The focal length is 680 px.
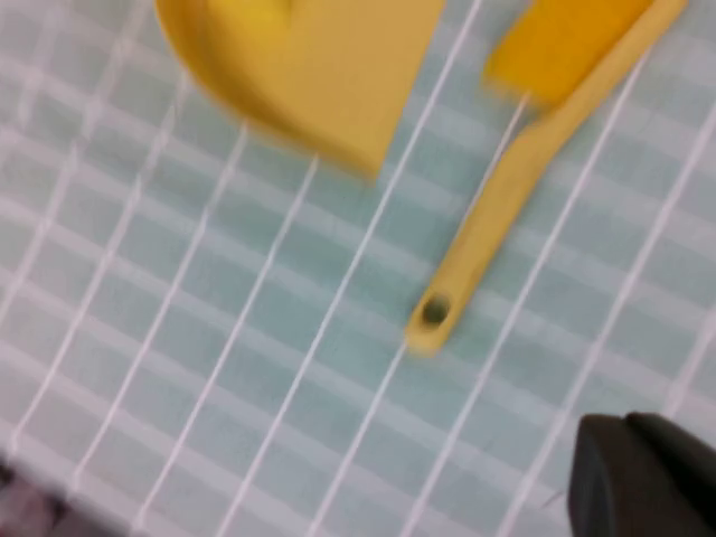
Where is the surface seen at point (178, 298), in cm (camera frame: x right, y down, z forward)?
(-11.0, 0.9, 42.2)

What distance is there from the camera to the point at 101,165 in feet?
1.421

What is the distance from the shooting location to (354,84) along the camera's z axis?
1.331 feet

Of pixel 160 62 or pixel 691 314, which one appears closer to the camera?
pixel 691 314

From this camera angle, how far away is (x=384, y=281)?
0.401 m

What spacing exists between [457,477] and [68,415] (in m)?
0.243

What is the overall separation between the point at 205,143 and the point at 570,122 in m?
0.215

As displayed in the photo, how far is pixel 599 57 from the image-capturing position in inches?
14.61

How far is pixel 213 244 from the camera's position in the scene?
420 mm

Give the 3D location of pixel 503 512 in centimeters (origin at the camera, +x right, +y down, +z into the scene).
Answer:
(8.3, 12.9, 38.3)

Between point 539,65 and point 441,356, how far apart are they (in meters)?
0.173

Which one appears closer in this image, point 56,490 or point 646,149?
point 646,149

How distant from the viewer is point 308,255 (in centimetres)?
40.9

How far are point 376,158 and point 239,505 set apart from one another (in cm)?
22.3

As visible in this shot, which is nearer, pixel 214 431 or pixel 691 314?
pixel 691 314

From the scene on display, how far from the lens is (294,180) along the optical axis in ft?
1.351

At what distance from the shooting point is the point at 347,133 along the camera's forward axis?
0.406 metres

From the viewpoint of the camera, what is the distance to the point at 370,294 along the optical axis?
402mm

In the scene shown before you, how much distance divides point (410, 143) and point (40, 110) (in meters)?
0.241

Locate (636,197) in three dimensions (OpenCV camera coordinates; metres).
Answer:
(0.155, -0.048, 0.379)

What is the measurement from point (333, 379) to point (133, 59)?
0.237 m
